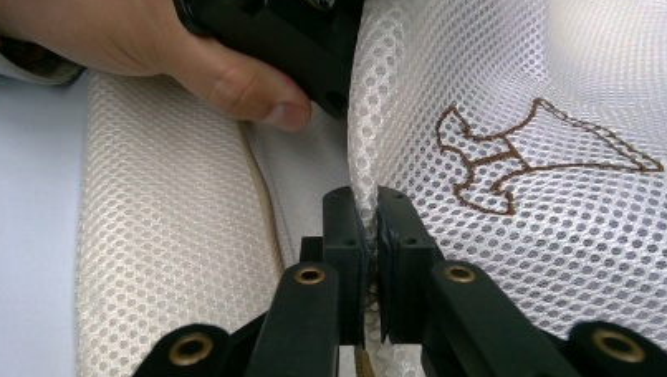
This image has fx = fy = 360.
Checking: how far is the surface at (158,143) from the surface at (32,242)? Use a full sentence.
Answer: From the surface at (158,143) to the surface at (32,242) it is 2.5 inches.
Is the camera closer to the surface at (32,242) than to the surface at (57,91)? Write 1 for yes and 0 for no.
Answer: 1
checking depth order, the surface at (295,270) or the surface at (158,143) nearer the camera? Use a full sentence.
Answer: In this photo, of the surface at (295,270) and the surface at (158,143), the one closer to the camera is the surface at (295,270).
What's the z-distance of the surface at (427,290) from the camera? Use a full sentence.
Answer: The camera sees the surface at (427,290) at a depth of 2.8 inches.
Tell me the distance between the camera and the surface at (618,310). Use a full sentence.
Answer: Looking through the camera, the surface at (618,310) is about 4.5 inches away.
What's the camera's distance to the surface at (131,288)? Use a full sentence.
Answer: From the lens, the surface at (131,288) is about 5.4 inches away.
